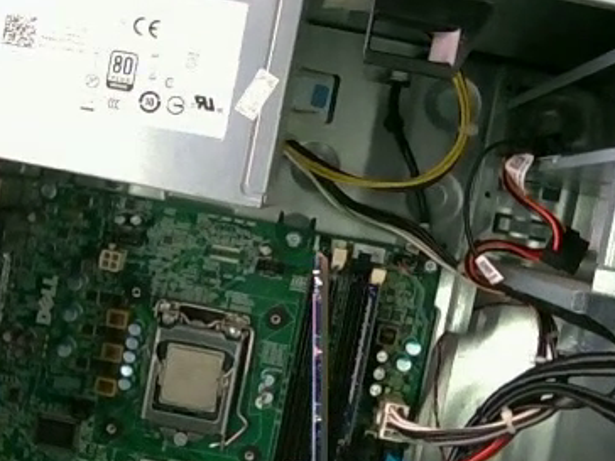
**Question:** For this image, determine the depth of the spot at pixel (365,232).
**Answer:** 35.8 cm

**Question:** For this image, determine the depth of the spot at pixel (213,208).
**Answer:** 35.3 cm

**Question:** For this image, determine the depth of the spot at pixel (607,161).
**Answer:** 22.9 cm

**Question:** For this image, determine the depth of the spot at pixel (188,282).
**Answer:** 35.1 cm

**Question:** For this image, determine the depth of the spot at pixel (110,196).
**Answer:** 34.8 cm

**Question:** For this image, determine the depth of the spot at pixel (548,372).
**Answer:** 29.9 cm

**Question:** Quick check: how far is the spot at pixel (593,431) from the spot at pixel (110,196)?
**Answer:** 29.6 cm

